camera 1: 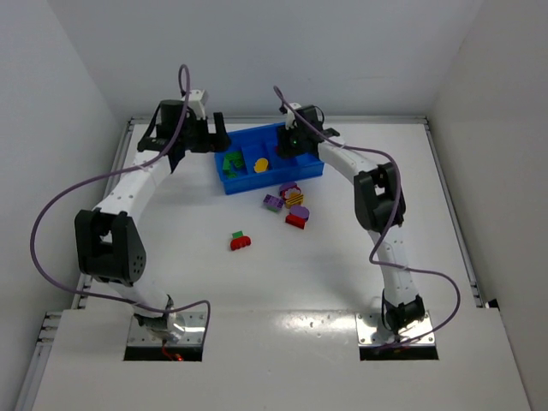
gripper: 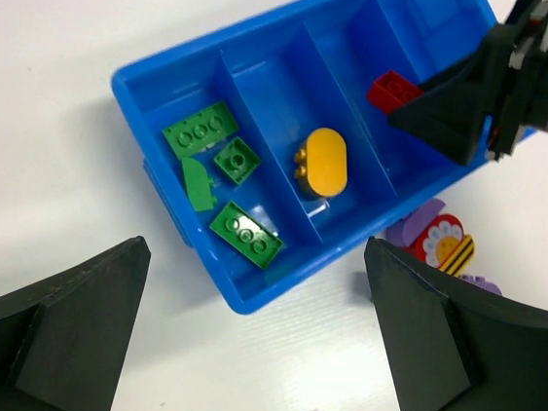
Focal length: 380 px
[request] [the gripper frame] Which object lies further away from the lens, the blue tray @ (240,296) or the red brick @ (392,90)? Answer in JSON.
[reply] {"value": "red brick"}
